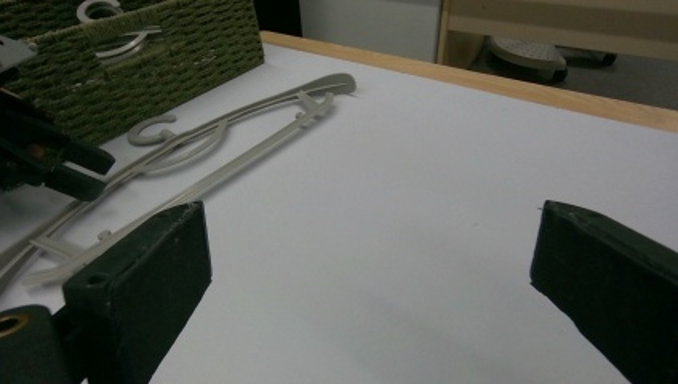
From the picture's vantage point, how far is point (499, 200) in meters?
0.30

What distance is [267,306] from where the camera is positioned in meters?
0.24

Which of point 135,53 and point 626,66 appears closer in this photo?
point 135,53

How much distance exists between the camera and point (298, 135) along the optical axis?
393 mm

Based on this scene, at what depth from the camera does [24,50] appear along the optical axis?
313 mm

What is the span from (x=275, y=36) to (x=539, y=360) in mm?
662

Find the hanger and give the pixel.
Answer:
(240, 120)

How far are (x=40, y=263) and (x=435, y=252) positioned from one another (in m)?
0.32

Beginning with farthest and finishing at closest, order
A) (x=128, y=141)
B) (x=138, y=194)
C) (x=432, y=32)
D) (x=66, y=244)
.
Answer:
1. (x=432, y=32)
2. (x=128, y=141)
3. (x=138, y=194)
4. (x=66, y=244)

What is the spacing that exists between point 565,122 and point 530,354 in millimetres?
274

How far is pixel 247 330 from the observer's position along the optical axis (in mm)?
228

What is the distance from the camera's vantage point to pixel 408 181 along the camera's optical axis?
0.32 m

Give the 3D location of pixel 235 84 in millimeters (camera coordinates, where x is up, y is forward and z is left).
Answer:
(159, 505, 148)

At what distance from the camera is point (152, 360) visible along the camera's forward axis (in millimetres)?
67

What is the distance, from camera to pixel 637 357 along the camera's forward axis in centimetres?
6.8

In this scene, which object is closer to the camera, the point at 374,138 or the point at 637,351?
the point at 637,351

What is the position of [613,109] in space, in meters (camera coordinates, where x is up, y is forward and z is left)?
(0.096, 0.398, -0.319)

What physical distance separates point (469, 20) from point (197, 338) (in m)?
1.48
